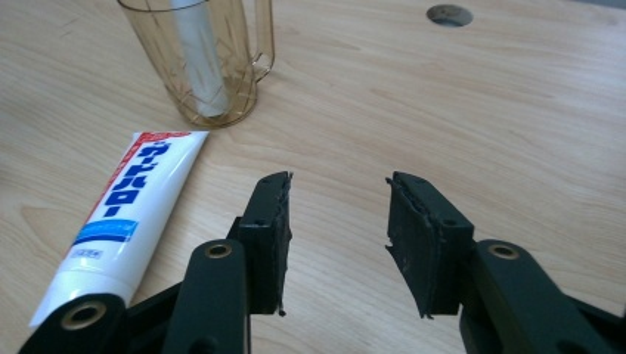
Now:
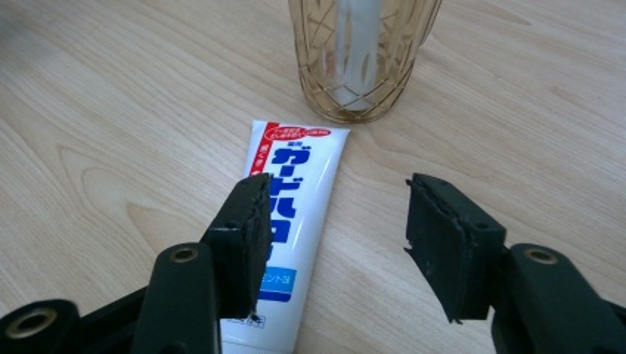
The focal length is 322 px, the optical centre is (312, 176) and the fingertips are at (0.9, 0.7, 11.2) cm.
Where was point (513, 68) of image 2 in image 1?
[344, 78]
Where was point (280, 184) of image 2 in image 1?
[139, 169]
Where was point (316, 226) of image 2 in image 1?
[168, 199]
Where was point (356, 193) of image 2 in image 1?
[212, 176]
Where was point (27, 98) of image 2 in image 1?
out of view
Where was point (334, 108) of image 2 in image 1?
[196, 117]
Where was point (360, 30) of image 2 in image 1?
[197, 54]
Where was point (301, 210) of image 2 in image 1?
[152, 183]
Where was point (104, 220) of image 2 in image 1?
out of view
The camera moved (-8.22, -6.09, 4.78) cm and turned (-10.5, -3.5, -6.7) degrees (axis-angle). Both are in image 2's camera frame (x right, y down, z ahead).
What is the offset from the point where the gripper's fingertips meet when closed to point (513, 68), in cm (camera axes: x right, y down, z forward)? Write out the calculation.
Same point in image 1: (344, 78)
Lens distortion: small
Corrected for the turn = (344, 78) rotated by (10.5, 3.5, 6.7) degrees = (383, 14)
Shift in x = 383 - 513 = -130 px
Pixels from centre = 383 - 312 = 71 px
Depth = (focal length × move right - pixels from centre × move ahead) / shift = (322 × (-8.22) - 71 × 4.78) / (-130) = (-2646.84 - 339.38) / (-130) = -2986.22 / (-130) = 23.0 cm
Right of the camera ≈ 14.5 cm
Down from the camera ≈ -7.8 cm
Offset = (right, down, depth) - fingertips = (14.5, -7.8, 23.0) - (0.9, 0.7, 11.2) = (13.6, -8.5, 11.8) cm
Between the fingers? no
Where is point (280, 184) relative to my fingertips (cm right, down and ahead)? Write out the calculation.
Same point in image 1: (139, 169)
Lens distortion: small
Corrected for the turn = (139, 169) rotated by (10.5, 3.5, 6.7) degrees = (165, 91)
Shift in x = 165 - 280 = -115 px
Pixels from centre = 165 - 312 = -147 px
Depth = (focal length × move right - pixels from centre × move ahead) / shift = (322 × (-8.22) - (-147) × 4.78) / (-115) = (-2646.84 - (-702.66)) / (-115) = -1944.18 / (-115) = 16.9 cm
Right of the camera = (x - centre x) × depth / focal length = (280 - 312) × 16.9 / 322 = -1.7 cm
Down from the camera = (y - centre y) × depth / focal length = (184 - 176) × 16.9 / 322 = 0.4 cm
Offset = (right, down, depth) - fingertips = (-1.7, 0.4, 16.9) - (0.9, 0.7, 11.2) = (-2.6, -0.3, 5.7) cm
Between the fingers? no
